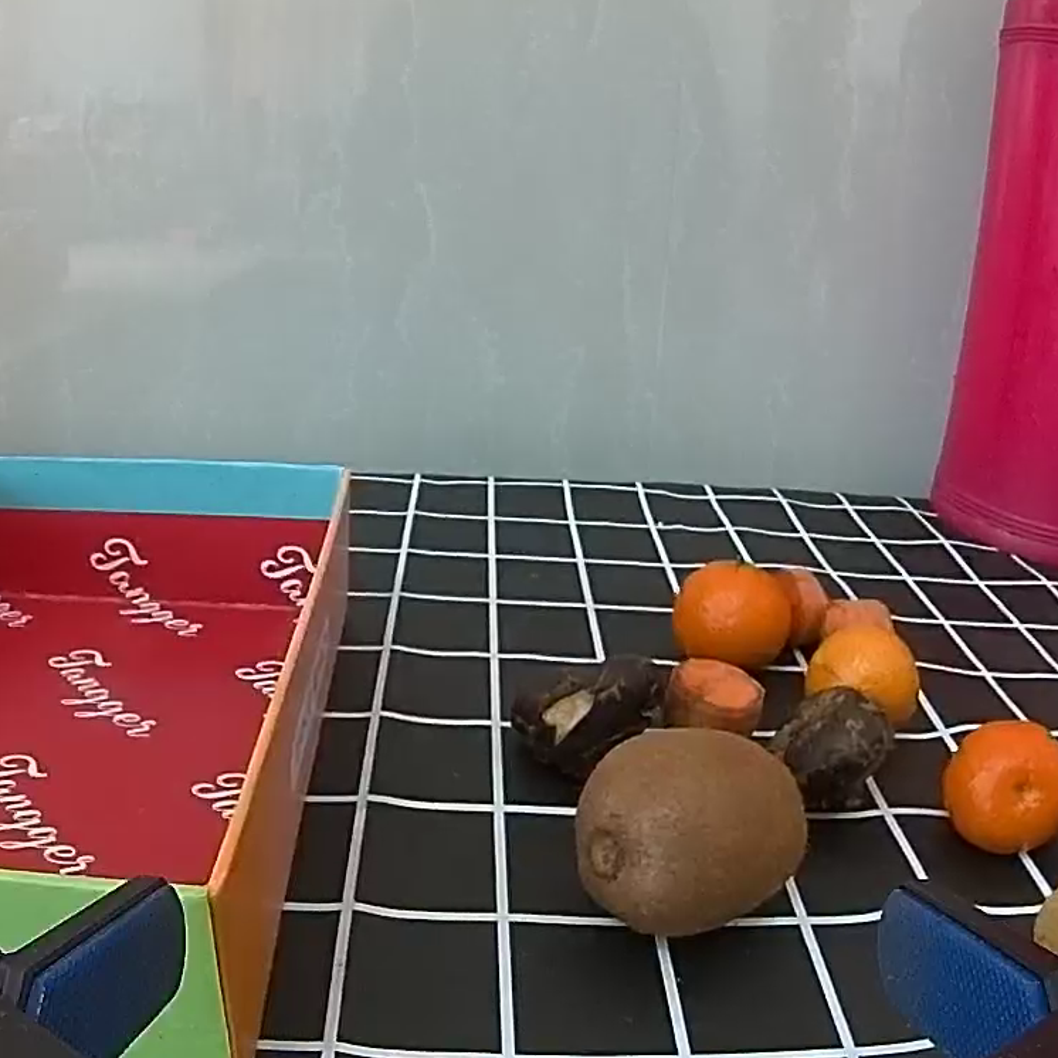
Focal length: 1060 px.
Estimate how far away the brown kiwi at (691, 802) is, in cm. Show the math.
Actual span ~ 5.0 cm
Edges: (691, 728), (691, 932)
Apparent span = 932 - 728 = 204 px
Depth = focal length * actual span / apparent span = 1060 * 5.0 / 204 = 26.0 cm
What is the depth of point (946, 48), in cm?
51.4
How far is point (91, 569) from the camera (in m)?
0.39
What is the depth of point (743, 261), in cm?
56.7
